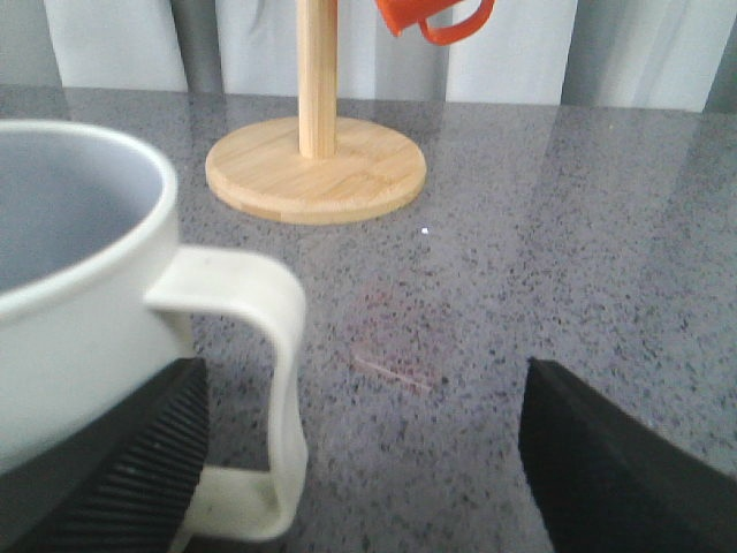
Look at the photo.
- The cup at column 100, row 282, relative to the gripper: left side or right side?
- left
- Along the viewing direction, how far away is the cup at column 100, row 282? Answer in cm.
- 9.2 cm
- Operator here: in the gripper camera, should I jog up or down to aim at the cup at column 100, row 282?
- up
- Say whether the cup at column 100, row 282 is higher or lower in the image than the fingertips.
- higher
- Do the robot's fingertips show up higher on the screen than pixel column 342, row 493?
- yes
